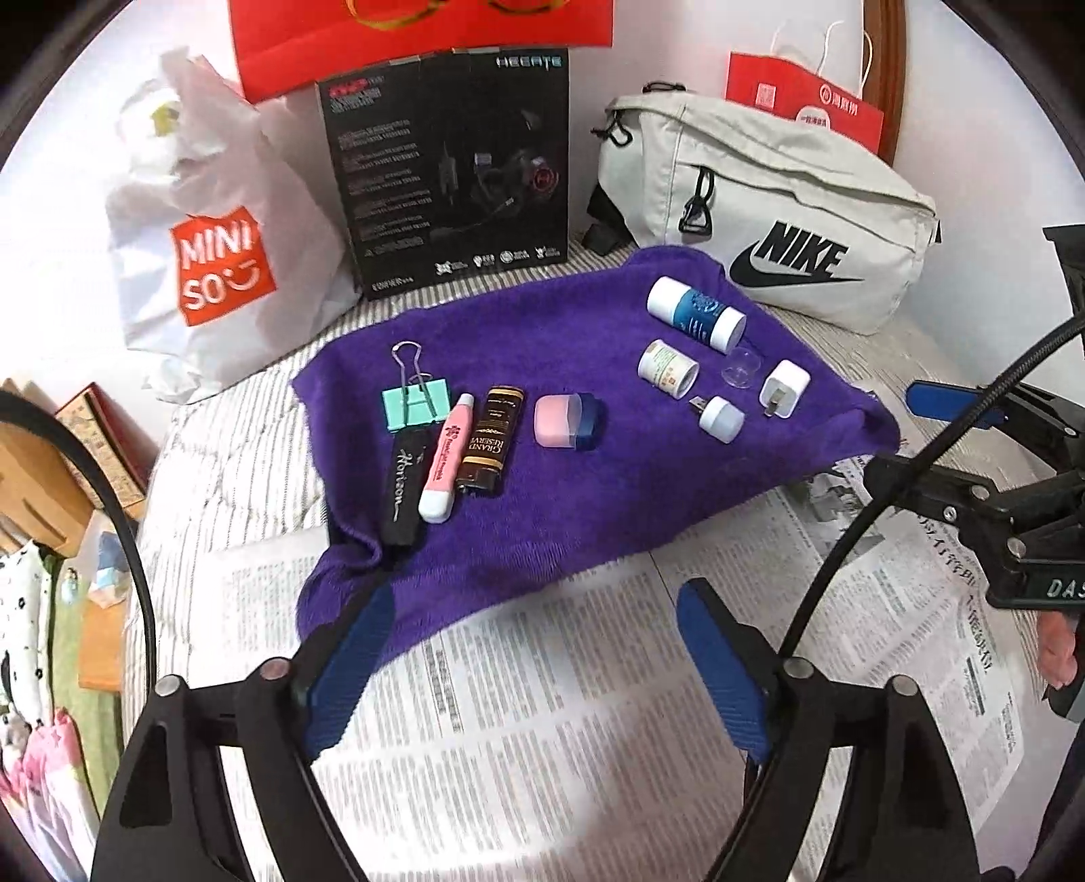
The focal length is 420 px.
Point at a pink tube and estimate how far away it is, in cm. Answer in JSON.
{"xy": [447, 456], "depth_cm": 22.8}
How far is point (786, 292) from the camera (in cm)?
32.2
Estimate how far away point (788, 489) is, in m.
0.226
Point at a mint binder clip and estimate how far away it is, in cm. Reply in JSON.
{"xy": [416, 401], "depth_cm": 25.2}
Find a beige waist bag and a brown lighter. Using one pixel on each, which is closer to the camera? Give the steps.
Beige waist bag: pixel (786, 210), depth ≈ 26.9 cm
Brown lighter: pixel (489, 442), depth ≈ 23.5 cm
Comparison: 23.5 < 26.9
Answer: brown lighter
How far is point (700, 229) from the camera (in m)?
0.303
